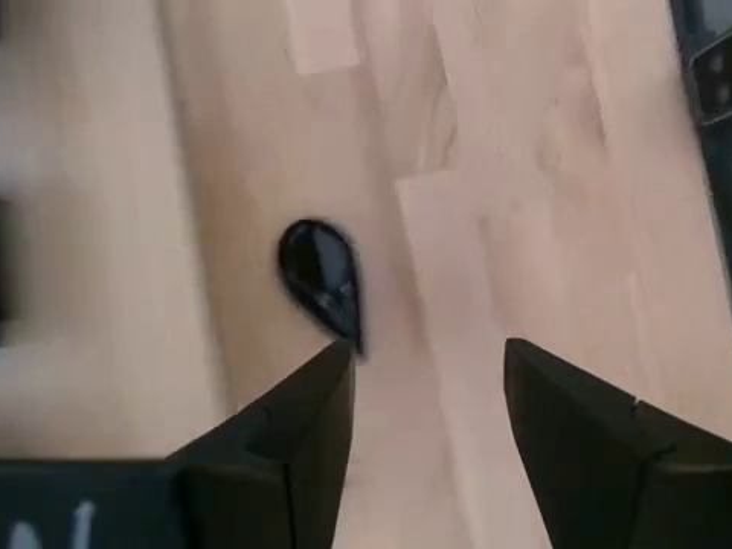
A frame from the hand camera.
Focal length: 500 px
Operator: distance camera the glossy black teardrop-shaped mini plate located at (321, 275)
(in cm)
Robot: Somewhere near 31.3cm.
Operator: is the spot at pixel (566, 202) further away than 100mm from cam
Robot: yep
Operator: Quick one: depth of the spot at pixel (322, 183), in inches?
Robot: About 12.6in from the camera.
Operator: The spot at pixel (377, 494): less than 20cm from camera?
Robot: nope
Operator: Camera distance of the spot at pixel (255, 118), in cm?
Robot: Close to 32.4cm.
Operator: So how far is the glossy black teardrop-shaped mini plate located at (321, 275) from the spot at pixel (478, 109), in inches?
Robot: About 5.8in, straight-line.
